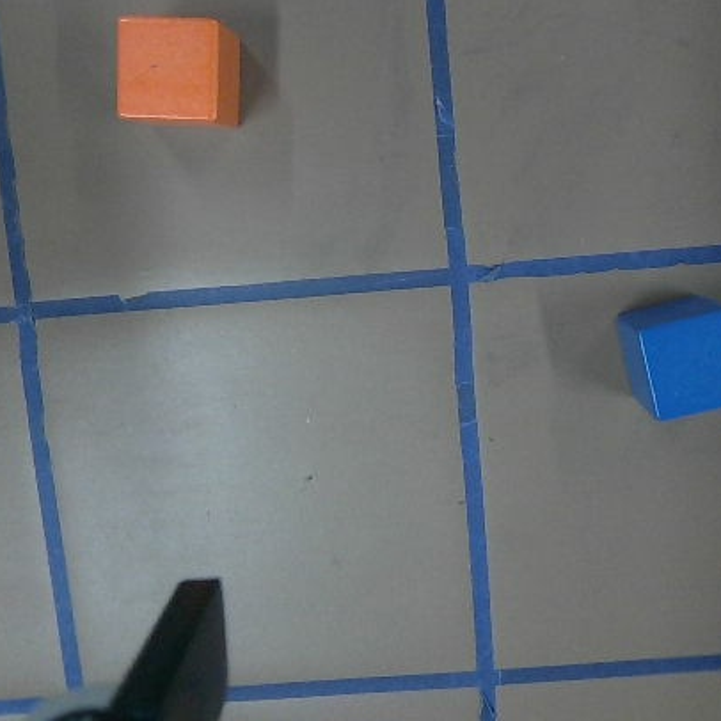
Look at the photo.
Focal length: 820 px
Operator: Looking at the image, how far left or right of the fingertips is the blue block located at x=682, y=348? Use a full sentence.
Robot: The arm's lateral step to align the jaws with the blue block located at x=682, y=348 is 12.4 cm to the right.
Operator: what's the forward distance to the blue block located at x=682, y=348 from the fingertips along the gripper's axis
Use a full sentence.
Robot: Ignoring sideways offset, the blue block located at x=682, y=348 is ahead of the fingertips along the approach axis by 25.2 cm.
